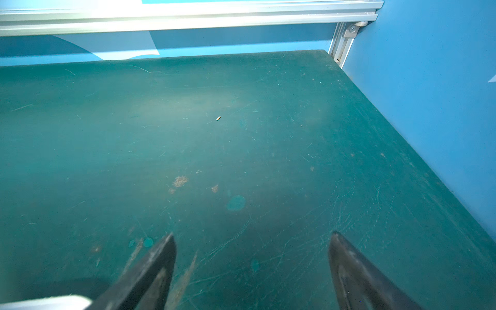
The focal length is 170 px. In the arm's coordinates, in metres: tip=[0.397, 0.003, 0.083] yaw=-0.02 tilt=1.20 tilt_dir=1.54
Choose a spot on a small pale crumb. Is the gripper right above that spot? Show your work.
Small pale crumb: at (218, 118)
Where the gripper would land: (246, 272)
Offset right in the image ≈ -0.045 m
Offset up in the image ≈ 0.179 m
Image right, in the arm's axes = (cos(yaw), sin(yaw)) = (cos(-0.02), sin(-0.02)) = (1.000, -0.020)
Image up, in the arm's axes = (-sin(yaw), cos(yaw)) = (0.020, 1.000)
Move = offset right · image right + offset up · image up = -0.045 · (1.000, -0.020) + 0.179 · (0.020, 1.000) = (-0.041, 0.180) m
New position = tip + move = (0.397, 0.003) + (-0.041, 0.180) = (0.356, 0.183) m
Length of the move = √((-0.041)² + 0.180²) = 0.185 m
Lined up (within 0.02 m)? 0.185 ≥ 0.02, so no
